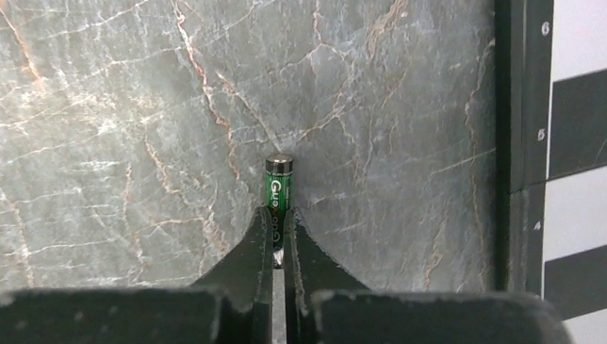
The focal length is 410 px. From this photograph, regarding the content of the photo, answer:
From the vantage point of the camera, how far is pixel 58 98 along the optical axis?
0.126 m

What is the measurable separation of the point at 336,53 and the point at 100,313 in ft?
0.399

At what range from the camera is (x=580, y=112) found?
0.466 feet

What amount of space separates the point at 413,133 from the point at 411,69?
2.4 cm

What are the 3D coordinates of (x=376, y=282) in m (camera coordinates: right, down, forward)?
(0.031, 0.048, 0.179)

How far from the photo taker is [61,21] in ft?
0.388

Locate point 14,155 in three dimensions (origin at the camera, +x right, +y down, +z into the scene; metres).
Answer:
(-0.096, -0.006, 0.130)

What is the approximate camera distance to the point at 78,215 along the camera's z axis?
5.57 inches

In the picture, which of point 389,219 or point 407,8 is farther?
point 389,219

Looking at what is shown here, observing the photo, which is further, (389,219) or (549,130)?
(389,219)

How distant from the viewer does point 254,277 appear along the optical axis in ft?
0.271

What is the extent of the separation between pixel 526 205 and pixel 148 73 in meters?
0.140

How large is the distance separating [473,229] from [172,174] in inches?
4.99

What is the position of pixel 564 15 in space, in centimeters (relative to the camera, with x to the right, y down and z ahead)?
(8.0, -4.8, 12.8)

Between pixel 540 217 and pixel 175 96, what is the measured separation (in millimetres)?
140

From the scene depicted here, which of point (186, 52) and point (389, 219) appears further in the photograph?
point (389, 219)

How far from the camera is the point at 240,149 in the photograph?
145 millimetres

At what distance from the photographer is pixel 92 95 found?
0.128 metres

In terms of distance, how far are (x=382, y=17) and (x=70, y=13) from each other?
0.099 meters

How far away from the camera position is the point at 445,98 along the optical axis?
0.153m

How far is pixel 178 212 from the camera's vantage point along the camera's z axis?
0.488ft
